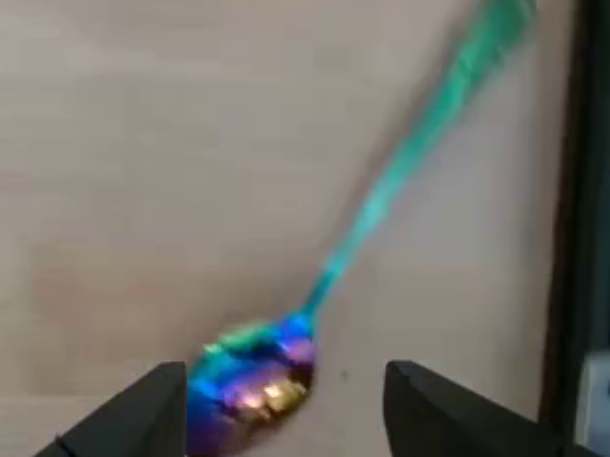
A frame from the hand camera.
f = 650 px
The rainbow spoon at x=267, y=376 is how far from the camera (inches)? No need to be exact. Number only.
8
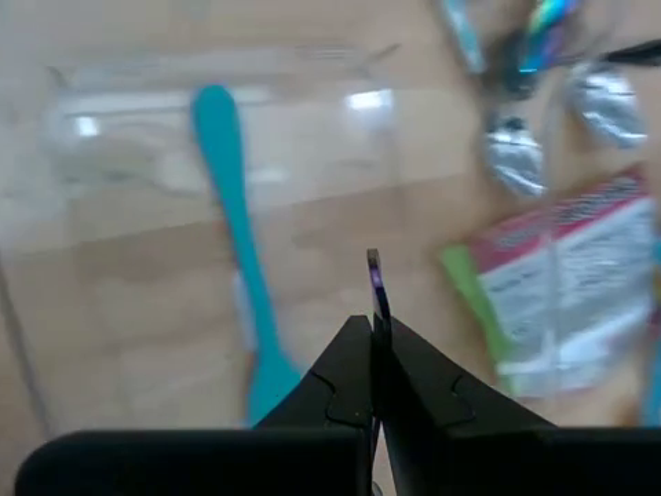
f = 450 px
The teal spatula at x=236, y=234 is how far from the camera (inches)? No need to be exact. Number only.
8
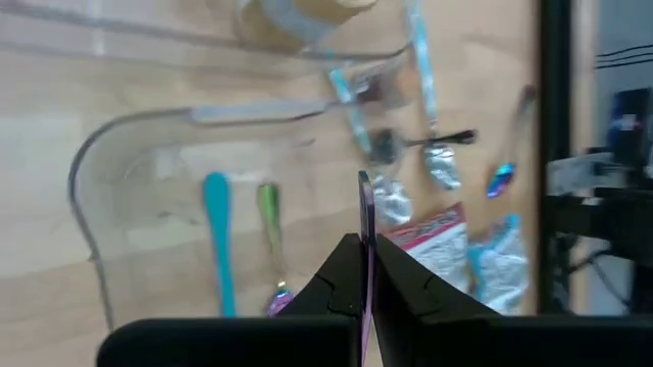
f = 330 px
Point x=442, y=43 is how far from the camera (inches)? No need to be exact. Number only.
14
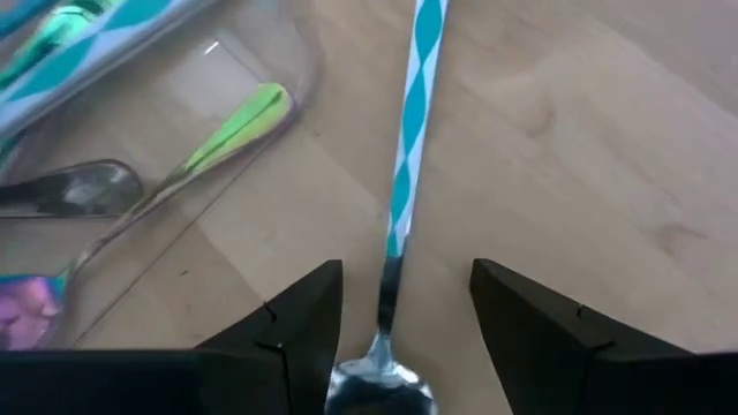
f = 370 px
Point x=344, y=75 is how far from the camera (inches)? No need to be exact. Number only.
5
